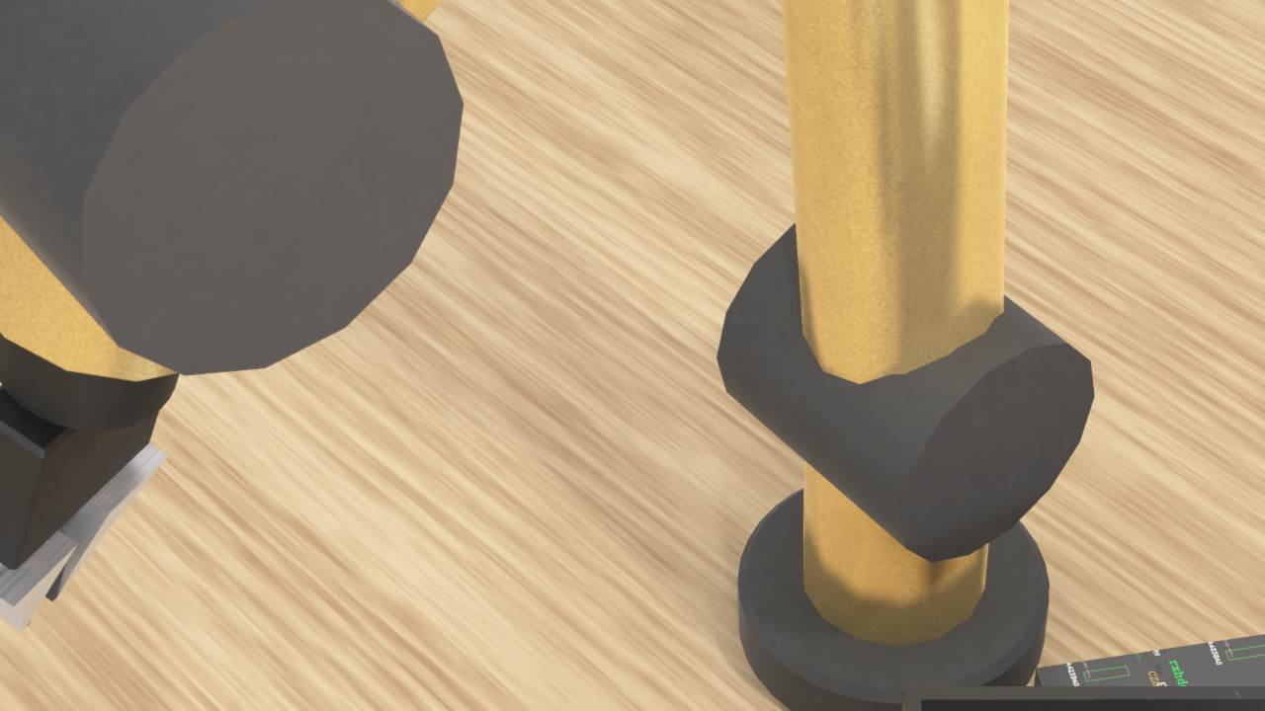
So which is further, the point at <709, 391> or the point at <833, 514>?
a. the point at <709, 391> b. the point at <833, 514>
a.
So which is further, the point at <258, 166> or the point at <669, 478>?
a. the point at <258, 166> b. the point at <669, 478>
b.
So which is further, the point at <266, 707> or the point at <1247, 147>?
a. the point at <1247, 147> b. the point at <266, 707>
a.
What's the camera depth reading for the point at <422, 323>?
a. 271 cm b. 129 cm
b.
